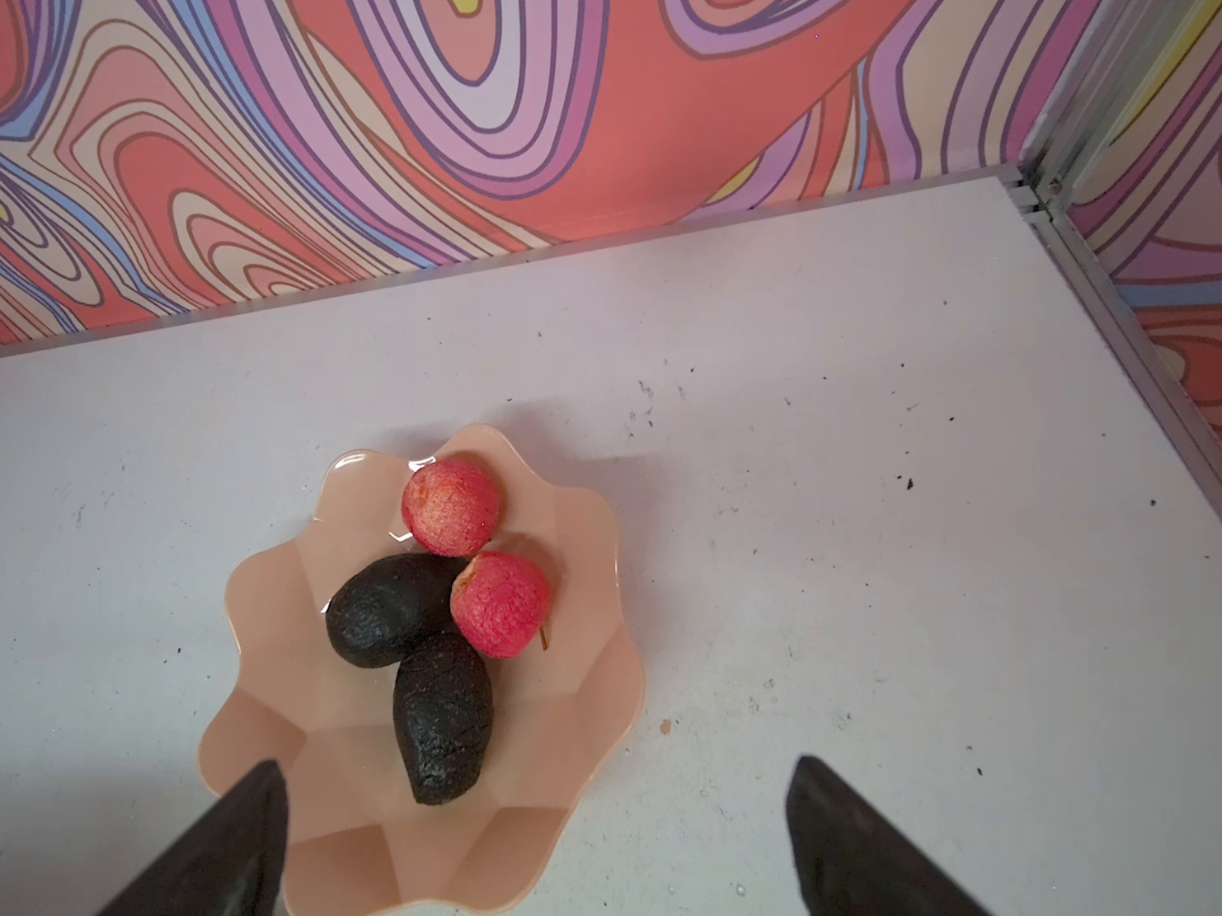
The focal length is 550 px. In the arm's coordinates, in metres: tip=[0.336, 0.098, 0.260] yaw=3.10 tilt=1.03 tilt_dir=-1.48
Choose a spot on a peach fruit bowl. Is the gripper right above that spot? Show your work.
Peach fruit bowl: pixel (368, 836)
Where the gripper would land: (624, 817)
Gap right in the picture ≈ -0.133 m
Gap up in the picture ≈ -0.008 m
Picture right, in the arm's axes = (cos(yaw), sin(yaw)) = (cos(3.10), sin(3.10)) = (-0.999, 0.042)
Picture up, in the arm's axes = (-sin(yaw), cos(yaw)) = (-0.042, -0.999)
Move = gap right × picture right + gap up × picture up = -0.133 × (-0.999, 0.042) + (-0.008) × (-0.042, -0.999) = (0.133, 0.002) m
Target = tip + move = (0.336, 0.098) + (0.133, 0.002) = (0.469, 0.100) m
Length of the move = √(0.133² + 0.002²) = 0.133 m
Lined up (within 0.02 m)? 0.133 ≥ 0.02, so no
